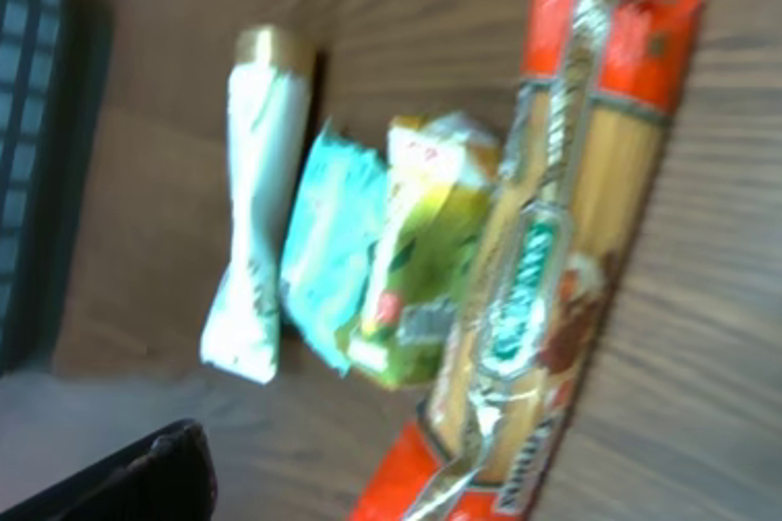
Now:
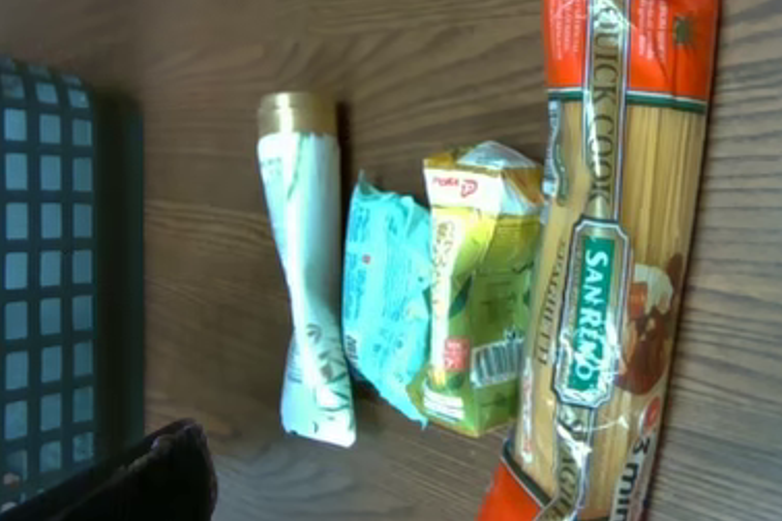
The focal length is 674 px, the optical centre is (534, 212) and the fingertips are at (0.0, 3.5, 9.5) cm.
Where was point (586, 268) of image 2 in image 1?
[525, 249]
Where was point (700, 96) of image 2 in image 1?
[661, 109]
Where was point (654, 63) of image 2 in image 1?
[626, 70]
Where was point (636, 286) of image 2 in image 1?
[568, 273]
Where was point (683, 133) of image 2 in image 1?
[639, 141]
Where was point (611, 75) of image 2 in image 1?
[580, 75]
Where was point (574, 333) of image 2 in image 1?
[502, 307]
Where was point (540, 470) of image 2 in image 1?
[447, 430]
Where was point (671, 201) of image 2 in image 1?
[616, 201]
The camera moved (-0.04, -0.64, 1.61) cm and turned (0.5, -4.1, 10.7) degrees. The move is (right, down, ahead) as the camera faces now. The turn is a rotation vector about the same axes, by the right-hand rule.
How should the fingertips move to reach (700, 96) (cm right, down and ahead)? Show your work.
In image 1: (661, 109)
Lens distortion: small
With the camera's turn undone = (661, 109) rotated by (-0.5, 4.1, -10.7) degrees = (690, 87)
Parallax in x = 690 − 700 = -10 px
Pixels from centre = 690 − 534 = 156 px
Depth = (focal length × move right − pixels from centre × move ahead) / parallax = (674 × (-0.04) − 156 × 1.61) / (-10) = (-26.96 − 251.16) / (-10) = -278.12 / (-10) = 27.8 cm
Right of the camera = (x − centre x) × depth / focal length = (700 − 534) × 27.8 / 674 = 6.8 cm
Down from the camera = (y − centre y) × depth / focal length = (96 − 212) × 27.8 / 674 = -4.8 cm
Offset = (right, down, depth) − fingertips = (6.8, -4.8, 27.8) − (0.0, 3.5, 9.5) = (6.8, -8.3, 18.3) cm
Is that point where the fingertips would close? no
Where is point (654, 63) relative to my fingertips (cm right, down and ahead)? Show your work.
In image 1: (626, 70)
Lens distortion: small
With the camera's turn undone = (626, 70) rotated by (-0.5, 4.1, -10.7) degrees = (647, 55)
Parallax in y = 55 − 63 = -8 px, too small to triangulate
Depth by eye ≈ 26.8 cm
Right of the camera = (x − centre x) × depth / focal length = (654 − 534) × 26.8 / 674 = 4.8 cm
Down from the camera = (y − centre y) × depth / focal length = (63 − 212) × 26.8 / 674 = -5.9 cm
Offset = (right, down, depth) − fingertips = (4.8, -5.9, 26.8) − (0.0, 3.5, 9.5) = (4.8, -9.4, 17.3) cm
Is that point where the fingertips would close? no
